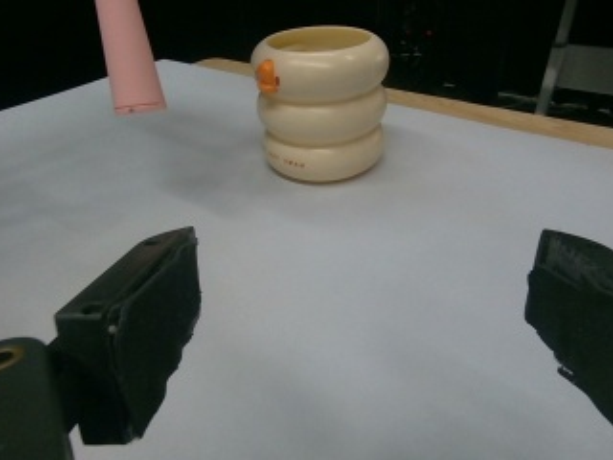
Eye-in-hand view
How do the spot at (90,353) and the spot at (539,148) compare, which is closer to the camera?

The spot at (90,353)

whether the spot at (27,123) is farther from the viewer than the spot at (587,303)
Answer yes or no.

Yes

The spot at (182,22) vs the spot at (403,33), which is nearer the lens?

The spot at (182,22)

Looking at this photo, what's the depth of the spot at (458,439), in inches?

Approximately 6.5 inches

